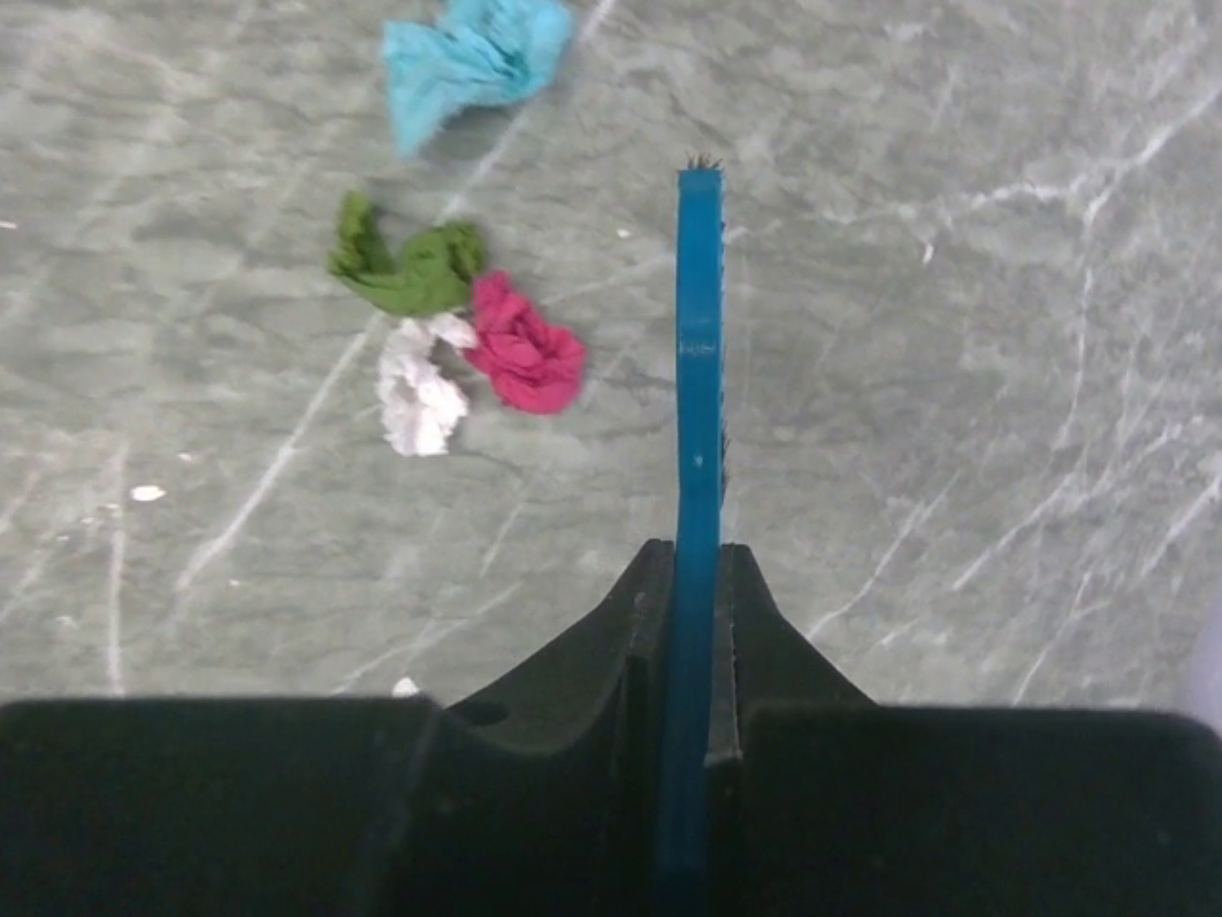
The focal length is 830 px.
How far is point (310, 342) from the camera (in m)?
0.260
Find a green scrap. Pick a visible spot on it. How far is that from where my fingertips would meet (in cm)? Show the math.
Where the fingertips would meet: pixel (697, 559), depth ~ 14.9 cm
Green scrap: pixel (403, 264), depth ~ 25.1 cm
Forward = object depth - fingertip depth = 25.1 - 14.9 = 10.2 cm
Right of the fingertips ~ -9.3 cm
Down from the fingertips ~ -7.6 cm
Straight-line distance = sqrt(forward**2 + right**2 + down**2) = sqrt(10.2**2 + (-9.3)**2 + (-7.6)**2) = 15.8 cm
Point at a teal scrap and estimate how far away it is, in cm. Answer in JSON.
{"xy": [472, 58], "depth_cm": 25.3}
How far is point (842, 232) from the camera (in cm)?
32.4
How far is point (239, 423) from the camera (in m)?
0.258
